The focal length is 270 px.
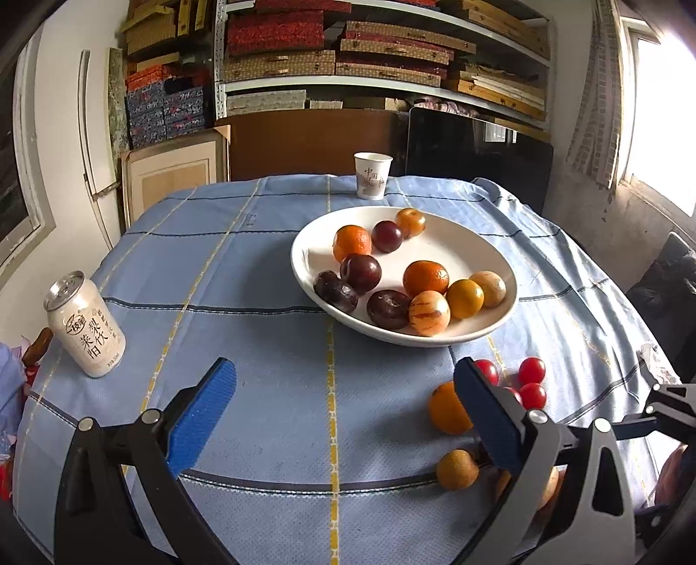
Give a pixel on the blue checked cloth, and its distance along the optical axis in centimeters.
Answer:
(270, 278), 29.4 centimeters

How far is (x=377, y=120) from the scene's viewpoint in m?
1.101

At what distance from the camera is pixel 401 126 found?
1118 millimetres

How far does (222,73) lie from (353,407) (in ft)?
4.635

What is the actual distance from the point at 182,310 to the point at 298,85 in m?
1.282

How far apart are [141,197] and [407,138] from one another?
1.387 metres

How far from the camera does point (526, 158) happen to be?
1140mm

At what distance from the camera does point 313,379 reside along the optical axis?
0.200 metres

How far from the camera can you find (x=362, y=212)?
371mm

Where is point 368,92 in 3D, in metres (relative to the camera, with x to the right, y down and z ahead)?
(0.122, -0.994, 1.105)

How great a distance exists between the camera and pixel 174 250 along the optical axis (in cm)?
33.4

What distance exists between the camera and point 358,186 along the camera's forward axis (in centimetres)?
49.8

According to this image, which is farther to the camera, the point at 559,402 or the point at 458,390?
the point at 559,402

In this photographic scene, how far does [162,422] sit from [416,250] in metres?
0.335

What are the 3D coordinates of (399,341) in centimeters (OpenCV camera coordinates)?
(4.0, 4.0, 19.1)

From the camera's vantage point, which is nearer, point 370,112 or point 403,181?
point 403,181

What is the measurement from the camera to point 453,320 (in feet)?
0.785

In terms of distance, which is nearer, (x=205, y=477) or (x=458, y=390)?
(x=458, y=390)
